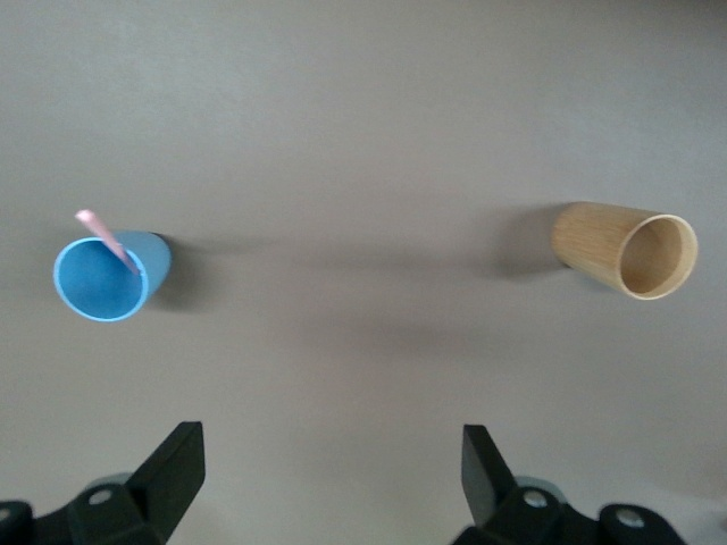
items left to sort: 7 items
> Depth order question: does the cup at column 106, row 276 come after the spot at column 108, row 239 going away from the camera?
yes
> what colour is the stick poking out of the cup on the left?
light pink
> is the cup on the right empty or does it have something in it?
it looks empty.
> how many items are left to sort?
7 items
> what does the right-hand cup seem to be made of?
it seems to be made of wood or bamboo.
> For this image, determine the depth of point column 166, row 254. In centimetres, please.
Point column 166, row 254 sits about 47.0 cm away.
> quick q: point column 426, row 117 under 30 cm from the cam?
no
